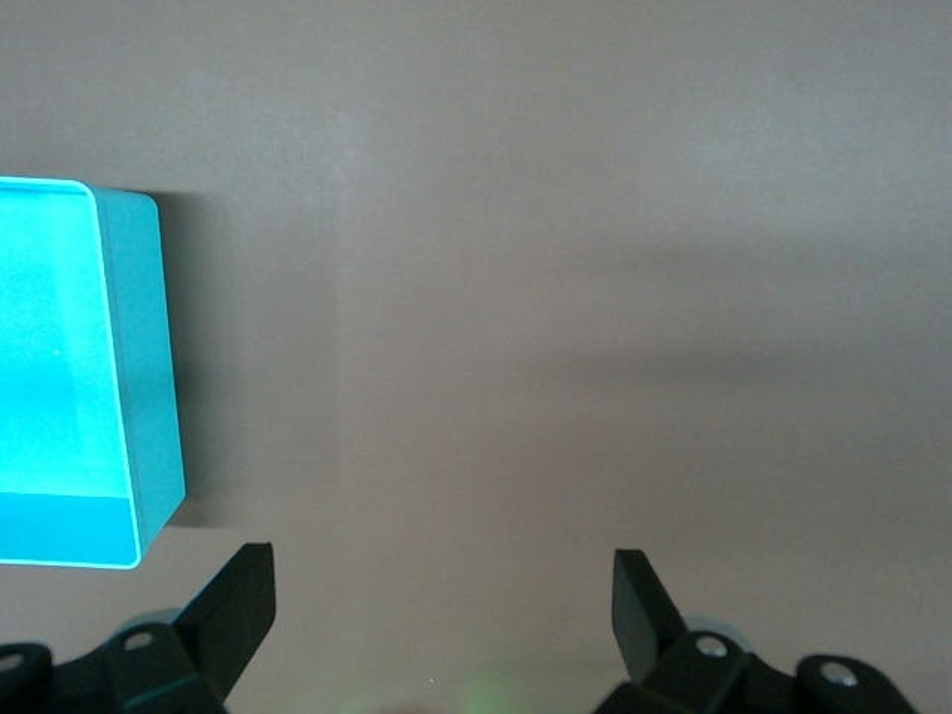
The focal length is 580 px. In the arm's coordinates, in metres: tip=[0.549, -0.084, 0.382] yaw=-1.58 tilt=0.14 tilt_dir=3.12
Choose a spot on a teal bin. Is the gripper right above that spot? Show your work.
Teal bin: at (142, 371)
Where the gripper would land: (469, 335)
Gap right in the picture: about -0.279 m
Gap up in the picture: about -0.014 m
Picture right, in the arm's axes = (cos(yaw), sin(yaw)) = (cos(-1.58), sin(-1.58)) = (-0.009, -1.000)
Picture up, in the arm's axes = (-sin(yaw), cos(yaw)) = (1.000, -0.009)
Move = gap right * picture right + gap up * picture up = -0.279 * (-0.009, -1.000) + (-0.014) * (1.000, -0.009) = (-0.011, 0.279) m
Goal = tip + move = (0.549, -0.084) + (-0.011, 0.279) = (0.538, 0.195) m
Length of the move = sqrt((-0.011)^2 + 0.279^2) = 0.279 m
Lined up (within 0.02 m)? 0.279 >= 0.02, so no
